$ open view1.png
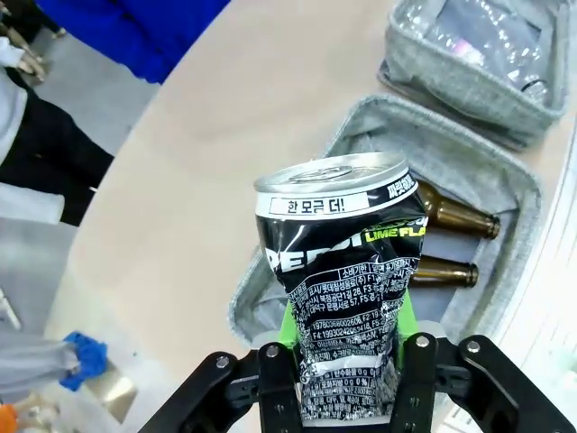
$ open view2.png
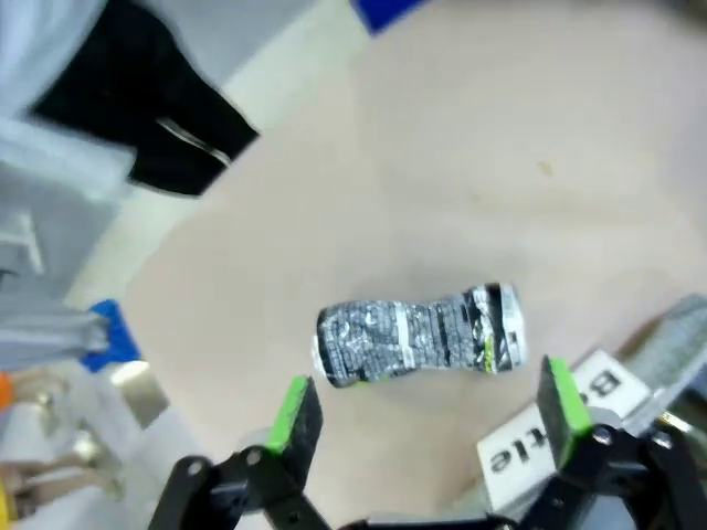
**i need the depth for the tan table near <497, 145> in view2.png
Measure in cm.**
28.1 cm or so.

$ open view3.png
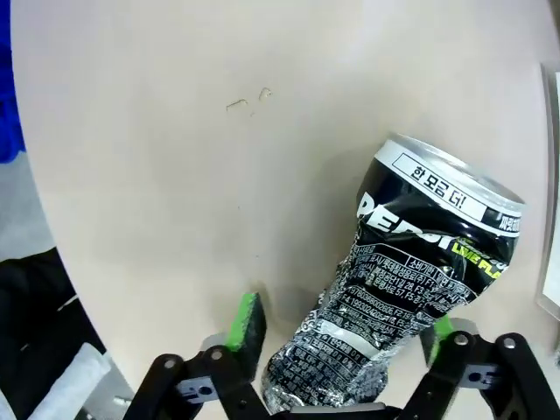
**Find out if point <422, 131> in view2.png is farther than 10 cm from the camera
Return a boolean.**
True

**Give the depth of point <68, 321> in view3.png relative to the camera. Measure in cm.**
Close to 51.4 cm.

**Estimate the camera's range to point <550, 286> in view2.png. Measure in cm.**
Roughly 25.9 cm from the viewpoint.

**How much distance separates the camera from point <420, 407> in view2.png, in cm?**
Roughly 27.7 cm from the viewpoint.

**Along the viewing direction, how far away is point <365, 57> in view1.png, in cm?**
I'd estimate 41.2 cm.

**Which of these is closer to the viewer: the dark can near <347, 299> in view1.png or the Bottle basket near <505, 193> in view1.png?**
That would be the dark can.

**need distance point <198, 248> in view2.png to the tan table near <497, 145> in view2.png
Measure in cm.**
~27.0 cm

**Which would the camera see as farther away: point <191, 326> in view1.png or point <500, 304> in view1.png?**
That would be point <191, 326> in view1.png.

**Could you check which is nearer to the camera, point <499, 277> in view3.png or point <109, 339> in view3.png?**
The nearer one is point <499, 277> in view3.png.

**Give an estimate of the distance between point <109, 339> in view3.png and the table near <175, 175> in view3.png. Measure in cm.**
Best guess: 16.1 cm.

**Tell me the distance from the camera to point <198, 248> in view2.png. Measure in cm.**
Estimated at 34.7 cm.

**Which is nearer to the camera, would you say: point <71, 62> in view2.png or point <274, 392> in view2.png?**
It looks like point <274, 392> in view2.png is nearer.

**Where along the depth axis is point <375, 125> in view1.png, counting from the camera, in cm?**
Roughly 35.3 cm.

